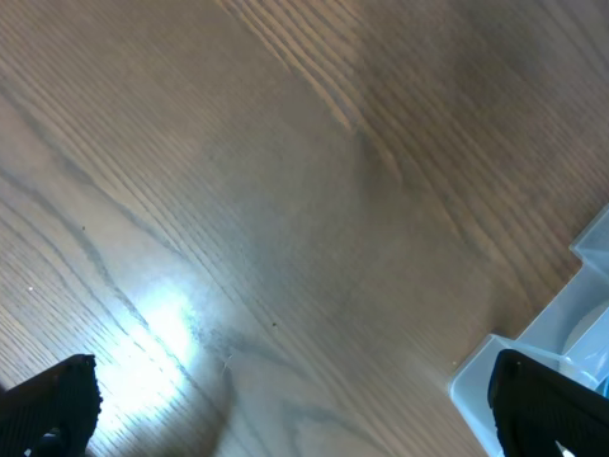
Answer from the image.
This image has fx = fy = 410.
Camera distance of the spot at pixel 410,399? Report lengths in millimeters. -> 371 mm
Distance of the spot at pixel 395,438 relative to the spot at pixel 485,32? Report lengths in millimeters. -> 371 mm
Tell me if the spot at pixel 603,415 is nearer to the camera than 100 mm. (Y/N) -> Y
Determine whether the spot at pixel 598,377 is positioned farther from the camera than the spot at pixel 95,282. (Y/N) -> N
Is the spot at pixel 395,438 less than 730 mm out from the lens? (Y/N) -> Y
